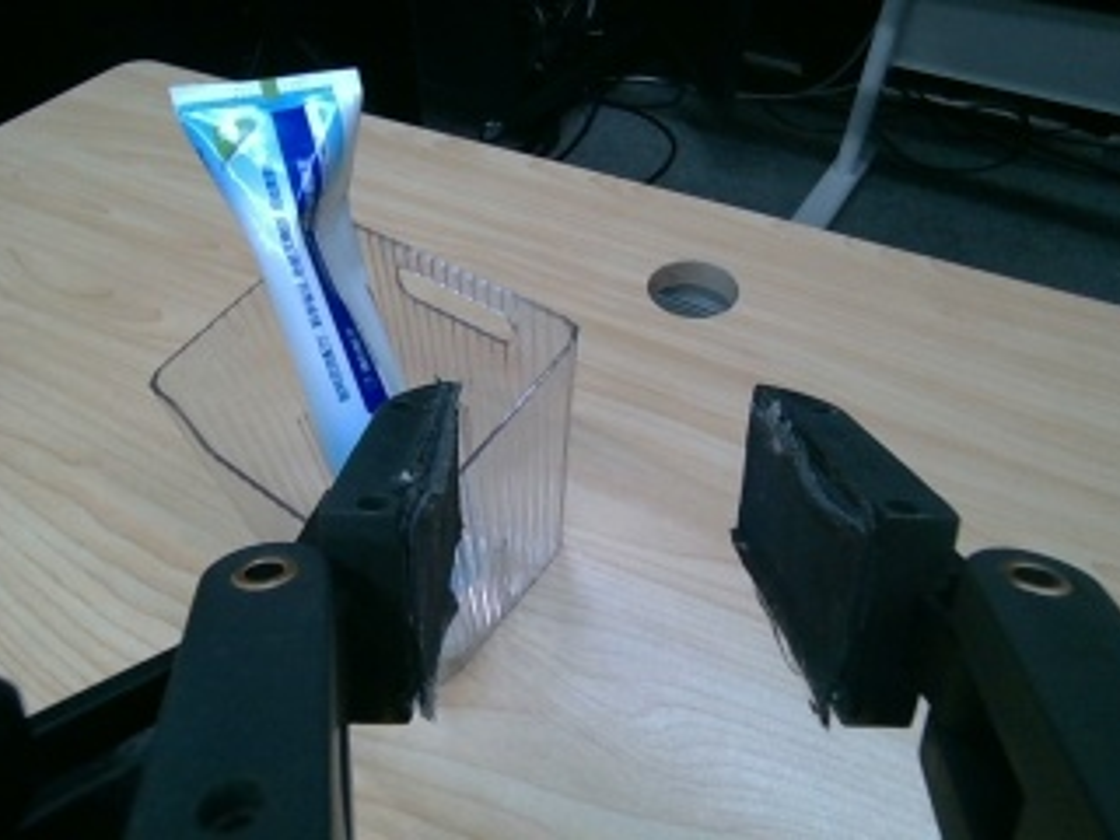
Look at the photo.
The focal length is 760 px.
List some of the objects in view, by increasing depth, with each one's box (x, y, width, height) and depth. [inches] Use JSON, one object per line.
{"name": "blue white toothpaste tube", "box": [172, 70, 230, 402], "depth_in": 9.2}
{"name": "clear plastic container", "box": [150, 228, 428, 451], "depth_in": 10.4}

